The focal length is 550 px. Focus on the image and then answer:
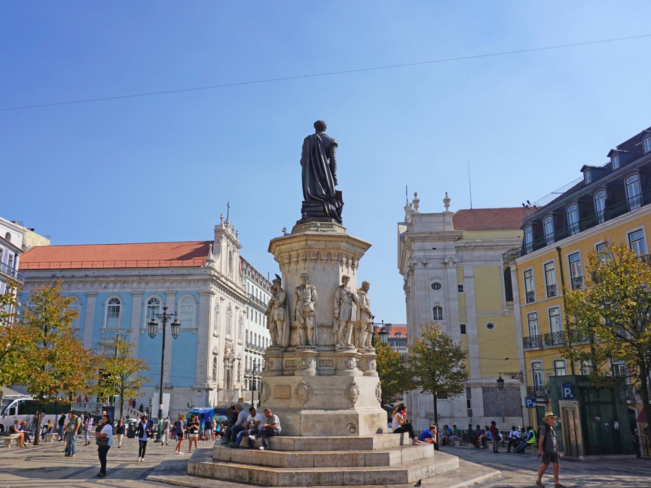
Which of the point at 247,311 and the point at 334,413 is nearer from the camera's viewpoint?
the point at 334,413

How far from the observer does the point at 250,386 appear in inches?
2688

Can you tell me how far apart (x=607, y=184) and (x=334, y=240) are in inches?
863

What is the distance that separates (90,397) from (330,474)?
39.6m

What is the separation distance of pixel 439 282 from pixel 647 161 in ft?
84.1

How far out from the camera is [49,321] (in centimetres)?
2717

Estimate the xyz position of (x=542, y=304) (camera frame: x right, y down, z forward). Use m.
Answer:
(13.10, 3.66, 33.50)

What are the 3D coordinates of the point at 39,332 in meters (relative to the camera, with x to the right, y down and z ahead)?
(-13.77, 4.25, 25.61)

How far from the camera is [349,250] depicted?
13.5 metres

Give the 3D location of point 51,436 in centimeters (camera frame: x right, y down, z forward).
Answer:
(-1324, 931, 2568)

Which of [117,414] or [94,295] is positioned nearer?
[117,414]

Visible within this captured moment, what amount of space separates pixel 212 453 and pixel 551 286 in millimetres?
26105

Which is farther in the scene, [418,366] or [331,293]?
[418,366]

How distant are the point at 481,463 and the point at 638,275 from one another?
28.6 feet

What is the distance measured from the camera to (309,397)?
11820 mm

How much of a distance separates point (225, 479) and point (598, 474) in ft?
31.5

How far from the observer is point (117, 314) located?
5290 centimetres

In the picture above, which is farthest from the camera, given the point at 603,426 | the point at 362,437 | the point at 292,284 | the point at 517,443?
the point at 517,443

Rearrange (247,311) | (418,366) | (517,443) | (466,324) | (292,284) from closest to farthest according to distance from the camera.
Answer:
(292,284)
(517,443)
(418,366)
(466,324)
(247,311)

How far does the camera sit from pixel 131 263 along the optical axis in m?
54.9

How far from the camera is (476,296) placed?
1992 inches

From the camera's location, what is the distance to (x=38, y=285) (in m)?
51.9

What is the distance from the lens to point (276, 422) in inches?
447
